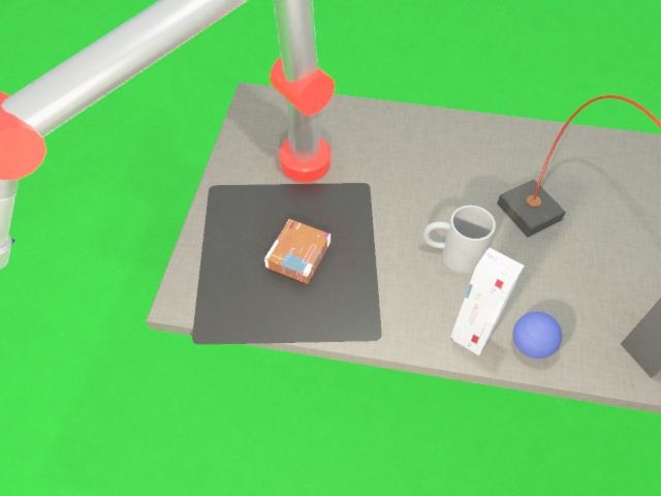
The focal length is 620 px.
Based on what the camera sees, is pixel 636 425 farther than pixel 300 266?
Yes

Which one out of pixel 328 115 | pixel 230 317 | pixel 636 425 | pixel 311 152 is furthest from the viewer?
pixel 636 425

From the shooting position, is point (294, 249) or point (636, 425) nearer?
point (294, 249)

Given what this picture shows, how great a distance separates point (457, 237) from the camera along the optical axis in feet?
3.031

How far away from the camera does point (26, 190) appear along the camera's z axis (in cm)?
210.5

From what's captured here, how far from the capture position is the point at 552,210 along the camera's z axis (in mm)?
1022

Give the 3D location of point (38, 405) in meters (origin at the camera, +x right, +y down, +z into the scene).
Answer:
(-0.787, 0.425, 1.678)

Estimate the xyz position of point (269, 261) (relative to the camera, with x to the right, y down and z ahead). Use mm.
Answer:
(-96, 22, 968)

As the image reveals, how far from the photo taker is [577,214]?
1052 mm

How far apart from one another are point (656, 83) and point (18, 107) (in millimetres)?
2429

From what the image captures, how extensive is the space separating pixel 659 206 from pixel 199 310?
0.787 metres

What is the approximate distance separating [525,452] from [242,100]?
113.3 cm

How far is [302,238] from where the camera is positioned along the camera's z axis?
3.241 feet

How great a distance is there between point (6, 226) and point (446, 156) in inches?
28.43

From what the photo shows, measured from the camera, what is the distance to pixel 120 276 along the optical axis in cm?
191.2

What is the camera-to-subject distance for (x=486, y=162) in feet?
3.667

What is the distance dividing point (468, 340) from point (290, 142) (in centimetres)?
43.8

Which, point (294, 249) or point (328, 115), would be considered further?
point (328, 115)

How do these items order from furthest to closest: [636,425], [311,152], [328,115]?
[636,425] → [328,115] → [311,152]

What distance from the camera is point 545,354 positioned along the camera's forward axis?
2.834ft

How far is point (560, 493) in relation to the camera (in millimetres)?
1555

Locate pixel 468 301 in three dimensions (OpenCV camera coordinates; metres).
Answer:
(0.182, 0.070, 0.821)

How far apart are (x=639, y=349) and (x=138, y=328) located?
1367 mm
